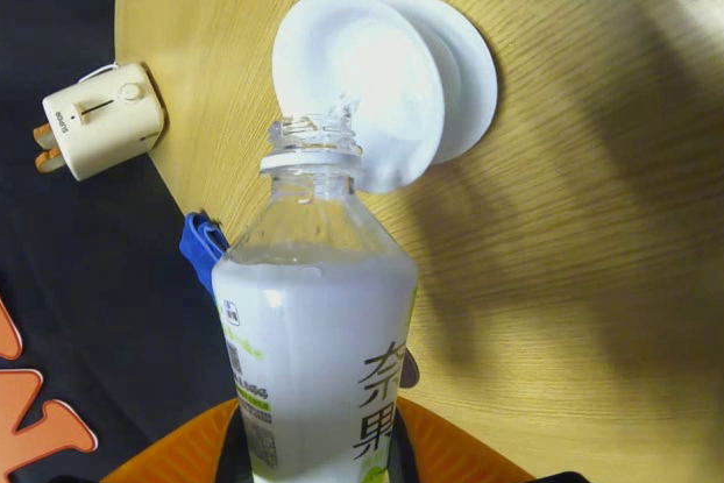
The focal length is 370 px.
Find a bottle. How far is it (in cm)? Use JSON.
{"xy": [316, 272], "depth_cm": 8.5}
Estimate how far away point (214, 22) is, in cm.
28.8
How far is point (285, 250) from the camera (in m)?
0.091
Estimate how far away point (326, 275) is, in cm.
8.5
